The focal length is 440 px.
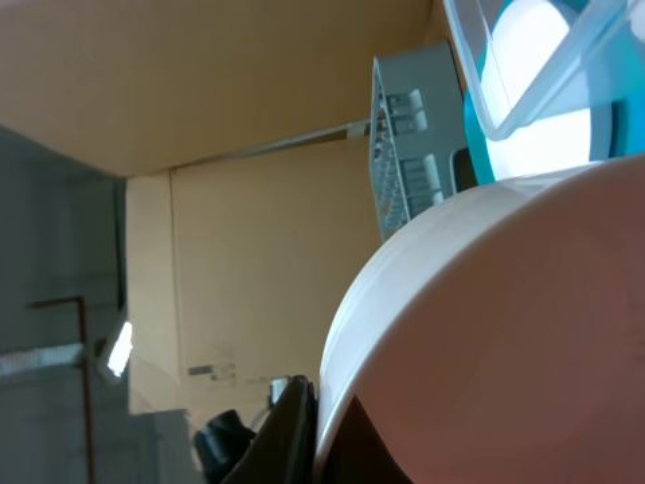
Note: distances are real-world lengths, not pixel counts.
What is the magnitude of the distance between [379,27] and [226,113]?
34.0cm

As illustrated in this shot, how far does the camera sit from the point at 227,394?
115.6 centimetres

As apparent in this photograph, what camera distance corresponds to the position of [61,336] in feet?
9.705

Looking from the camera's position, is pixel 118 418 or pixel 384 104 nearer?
pixel 384 104

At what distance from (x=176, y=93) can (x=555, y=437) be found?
77.0 centimetres

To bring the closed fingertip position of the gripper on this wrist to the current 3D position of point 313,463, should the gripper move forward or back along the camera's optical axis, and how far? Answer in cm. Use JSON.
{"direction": "back", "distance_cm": 2.6}

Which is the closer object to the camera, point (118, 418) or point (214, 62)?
point (214, 62)

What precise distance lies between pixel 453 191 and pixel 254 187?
0.777 metres

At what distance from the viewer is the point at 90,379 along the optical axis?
3065mm

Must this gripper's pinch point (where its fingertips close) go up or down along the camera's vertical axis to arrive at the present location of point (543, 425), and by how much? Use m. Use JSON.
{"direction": "down", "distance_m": 0.023}

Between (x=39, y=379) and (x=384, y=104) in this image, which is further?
(x=39, y=379)

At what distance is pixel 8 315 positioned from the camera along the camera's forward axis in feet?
8.996

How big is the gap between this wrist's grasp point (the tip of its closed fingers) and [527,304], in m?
0.071

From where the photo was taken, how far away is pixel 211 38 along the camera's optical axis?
633 millimetres

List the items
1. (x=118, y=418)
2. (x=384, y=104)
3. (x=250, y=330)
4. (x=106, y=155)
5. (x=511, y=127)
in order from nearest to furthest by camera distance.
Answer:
(x=511, y=127) → (x=384, y=104) → (x=106, y=155) → (x=250, y=330) → (x=118, y=418)

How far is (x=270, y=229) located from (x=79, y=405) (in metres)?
2.637

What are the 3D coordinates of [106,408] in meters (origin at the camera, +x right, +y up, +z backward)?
(-1.553, -1.194, -3.104)

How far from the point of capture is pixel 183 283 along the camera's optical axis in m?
1.217

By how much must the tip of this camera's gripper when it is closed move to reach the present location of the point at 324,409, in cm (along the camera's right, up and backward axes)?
(0.2, 0.5, 1.9)

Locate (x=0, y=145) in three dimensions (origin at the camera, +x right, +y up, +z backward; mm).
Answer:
(-2078, 621, -2760)

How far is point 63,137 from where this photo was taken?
829 millimetres

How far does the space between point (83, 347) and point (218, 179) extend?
2455 millimetres

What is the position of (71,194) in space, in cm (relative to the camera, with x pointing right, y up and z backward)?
(-179.2, 34.2, -307.6)

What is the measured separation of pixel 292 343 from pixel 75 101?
0.752 metres

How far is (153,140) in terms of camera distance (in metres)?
0.915

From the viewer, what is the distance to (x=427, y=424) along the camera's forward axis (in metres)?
0.132

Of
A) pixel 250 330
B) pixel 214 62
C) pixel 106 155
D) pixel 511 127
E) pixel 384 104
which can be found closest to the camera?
pixel 511 127
